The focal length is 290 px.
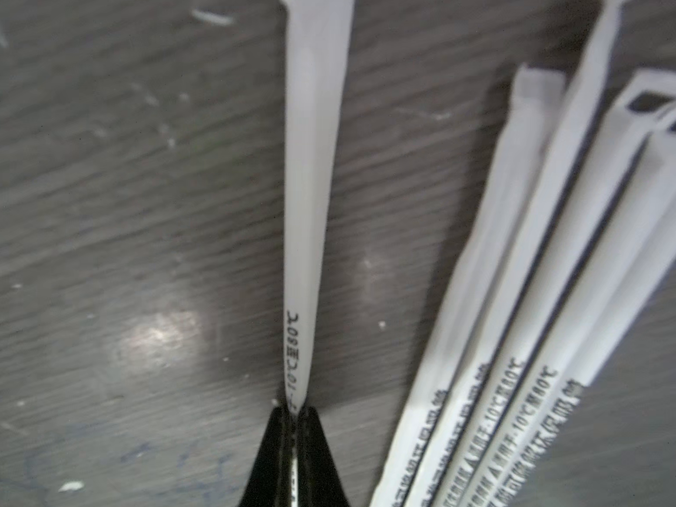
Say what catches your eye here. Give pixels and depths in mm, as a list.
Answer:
- single straw [310,219]: 68 mm

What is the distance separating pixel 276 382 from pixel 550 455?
113mm

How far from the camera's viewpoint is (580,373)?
0.346 feet

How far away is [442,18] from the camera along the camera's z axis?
60 millimetres

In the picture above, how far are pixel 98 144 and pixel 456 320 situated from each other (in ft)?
0.323

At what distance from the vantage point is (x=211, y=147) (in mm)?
61

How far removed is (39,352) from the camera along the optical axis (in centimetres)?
7.2

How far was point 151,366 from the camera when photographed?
8.0cm

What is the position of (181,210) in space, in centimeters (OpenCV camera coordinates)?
(-3.7, -0.9, 6.5)

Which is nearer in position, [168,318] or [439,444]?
[168,318]

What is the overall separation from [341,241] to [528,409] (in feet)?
0.288

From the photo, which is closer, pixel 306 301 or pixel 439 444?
pixel 306 301

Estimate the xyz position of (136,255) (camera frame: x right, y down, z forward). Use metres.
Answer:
(-0.050, 0.000, 0.067)

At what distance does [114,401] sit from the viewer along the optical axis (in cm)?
8.2

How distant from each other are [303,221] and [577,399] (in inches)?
4.53

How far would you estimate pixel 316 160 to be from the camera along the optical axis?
0.064 metres

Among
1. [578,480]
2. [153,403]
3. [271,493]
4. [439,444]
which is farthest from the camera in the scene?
[578,480]

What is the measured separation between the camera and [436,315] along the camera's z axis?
8.9 centimetres
